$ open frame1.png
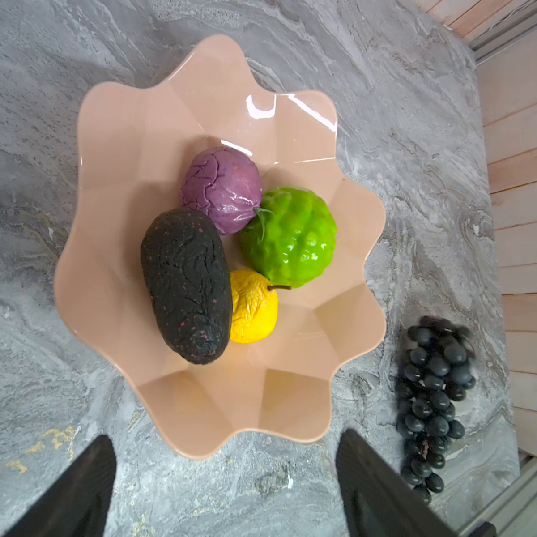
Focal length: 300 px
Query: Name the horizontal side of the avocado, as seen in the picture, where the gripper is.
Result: right
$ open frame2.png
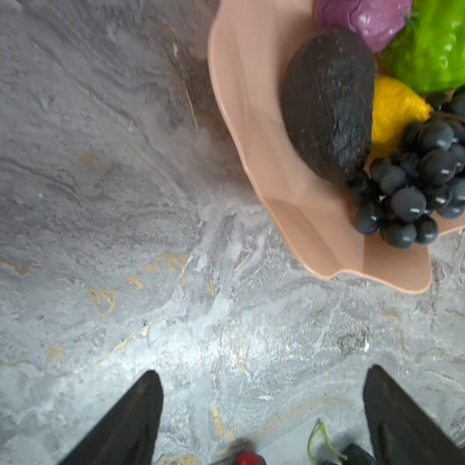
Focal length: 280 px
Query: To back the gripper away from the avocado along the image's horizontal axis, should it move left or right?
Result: left
